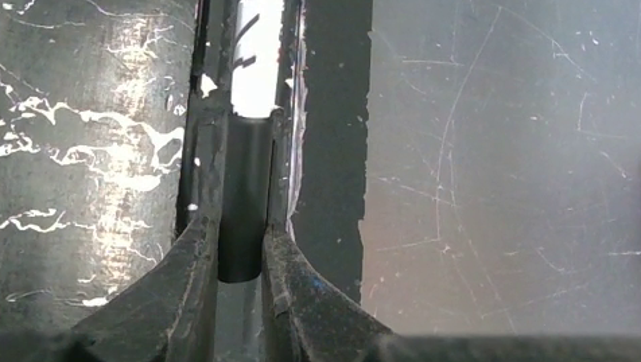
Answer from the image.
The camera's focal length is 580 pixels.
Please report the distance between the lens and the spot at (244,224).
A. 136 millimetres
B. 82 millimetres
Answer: A. 136 millimetres
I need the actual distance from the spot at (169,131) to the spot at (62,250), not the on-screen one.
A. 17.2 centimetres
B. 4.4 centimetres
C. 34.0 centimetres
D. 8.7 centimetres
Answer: D. 8.7 centimetres
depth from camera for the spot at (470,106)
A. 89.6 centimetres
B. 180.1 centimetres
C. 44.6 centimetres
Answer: C. 44.6 centimetres
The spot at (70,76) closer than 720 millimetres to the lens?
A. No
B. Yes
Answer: B. Yes
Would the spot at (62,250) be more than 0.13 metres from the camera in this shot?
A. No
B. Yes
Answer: B. Yes
